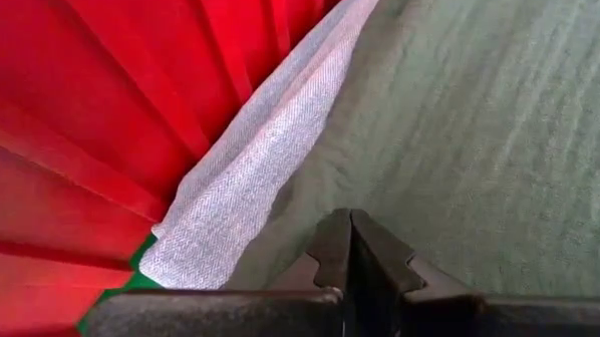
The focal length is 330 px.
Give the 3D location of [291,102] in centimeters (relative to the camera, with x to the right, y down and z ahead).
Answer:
(-0.3, -2.5, 12.4)

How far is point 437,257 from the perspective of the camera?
11.1 cm

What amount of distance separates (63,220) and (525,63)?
0.177m

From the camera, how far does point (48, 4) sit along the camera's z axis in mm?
64

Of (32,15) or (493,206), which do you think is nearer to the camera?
(32,15)

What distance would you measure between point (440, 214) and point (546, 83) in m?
0.071

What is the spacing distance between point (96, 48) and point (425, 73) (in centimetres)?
11.6

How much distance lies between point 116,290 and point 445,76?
0.165 metres

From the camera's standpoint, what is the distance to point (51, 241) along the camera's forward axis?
9.7 cm

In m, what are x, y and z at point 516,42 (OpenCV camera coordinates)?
(0.092, -0.054, 0.135)

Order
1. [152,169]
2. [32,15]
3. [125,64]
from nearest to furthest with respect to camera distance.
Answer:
[32,15]
[125,64]
[152,169]

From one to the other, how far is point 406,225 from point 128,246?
0.108 metres

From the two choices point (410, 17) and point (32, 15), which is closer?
point (32, 15)

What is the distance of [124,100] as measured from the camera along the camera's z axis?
9.2 cm

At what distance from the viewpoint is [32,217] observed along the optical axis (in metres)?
0.087

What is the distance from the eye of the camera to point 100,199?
0.104m

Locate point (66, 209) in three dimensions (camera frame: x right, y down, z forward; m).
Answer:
(-0.068, 0.012, 0.095)

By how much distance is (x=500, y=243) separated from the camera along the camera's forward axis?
110 millimetres

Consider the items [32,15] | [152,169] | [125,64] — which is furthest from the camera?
[152,169]

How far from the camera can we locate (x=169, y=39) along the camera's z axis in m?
0.094

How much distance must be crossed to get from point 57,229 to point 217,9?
0.082 meters

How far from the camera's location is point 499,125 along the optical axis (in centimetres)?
12.3

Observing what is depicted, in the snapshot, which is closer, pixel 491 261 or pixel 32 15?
pixel 32 15
